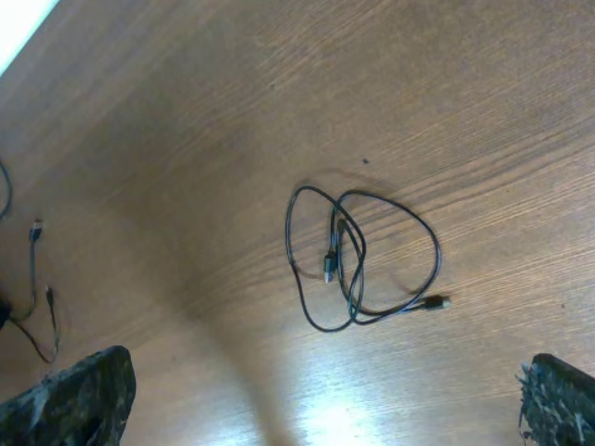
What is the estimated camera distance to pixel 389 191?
36.5 centimetres

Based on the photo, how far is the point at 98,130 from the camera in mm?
530

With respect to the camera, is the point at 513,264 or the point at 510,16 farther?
the point at 513,264

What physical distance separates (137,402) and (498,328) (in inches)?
20.44

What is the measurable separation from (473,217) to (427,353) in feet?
0.458

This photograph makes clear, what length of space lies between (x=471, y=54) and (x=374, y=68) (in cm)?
8.0

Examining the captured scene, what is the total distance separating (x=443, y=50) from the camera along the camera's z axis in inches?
12.52

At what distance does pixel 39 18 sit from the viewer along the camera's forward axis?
53.3 cm

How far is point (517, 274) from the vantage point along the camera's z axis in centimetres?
32.5

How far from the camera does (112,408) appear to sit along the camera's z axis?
0.090 metres

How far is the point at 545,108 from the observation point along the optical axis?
0.956 ft

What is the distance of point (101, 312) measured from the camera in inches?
24.00

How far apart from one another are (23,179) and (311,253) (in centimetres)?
47.5

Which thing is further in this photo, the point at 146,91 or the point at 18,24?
the point at 18,24

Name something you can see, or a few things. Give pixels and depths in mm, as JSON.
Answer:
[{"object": "coil", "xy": [362, 259], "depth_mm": 391}]

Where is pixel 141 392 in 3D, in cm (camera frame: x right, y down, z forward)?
(-22.2, 24.4, 60.5)

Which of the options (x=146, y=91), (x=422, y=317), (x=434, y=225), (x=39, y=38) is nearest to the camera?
(x=434, y=225)

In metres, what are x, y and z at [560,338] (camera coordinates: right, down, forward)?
(0.218, 0.096, 0.319)
